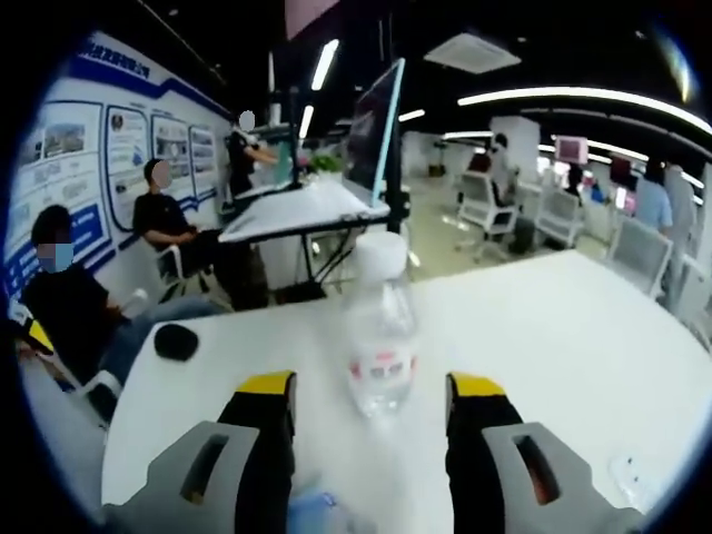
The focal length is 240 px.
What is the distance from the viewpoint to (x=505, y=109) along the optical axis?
3.46 metres

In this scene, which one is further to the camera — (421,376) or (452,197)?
(452,197)

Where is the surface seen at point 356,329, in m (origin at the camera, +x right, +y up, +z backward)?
(-0.008, -0.040, -0.163)

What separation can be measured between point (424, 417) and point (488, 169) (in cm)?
242.3

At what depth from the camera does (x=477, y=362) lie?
0.860ft

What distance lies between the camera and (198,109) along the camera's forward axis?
2241 millimetres

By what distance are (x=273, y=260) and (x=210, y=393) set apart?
154.8 centimetres

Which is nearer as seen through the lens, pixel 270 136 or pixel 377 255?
pixel 377 255

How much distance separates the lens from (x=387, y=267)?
14.1 centimetres

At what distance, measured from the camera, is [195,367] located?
0.25 m

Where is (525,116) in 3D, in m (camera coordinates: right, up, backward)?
(3.333, 3.297, -3.315)

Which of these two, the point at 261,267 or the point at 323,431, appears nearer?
the point at 323,431

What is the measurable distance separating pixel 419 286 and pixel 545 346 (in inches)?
9.88

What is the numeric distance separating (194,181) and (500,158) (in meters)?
3.98

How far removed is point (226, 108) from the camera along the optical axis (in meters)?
3.20

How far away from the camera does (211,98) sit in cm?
254.3

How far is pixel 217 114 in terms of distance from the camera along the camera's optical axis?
9.470 feet
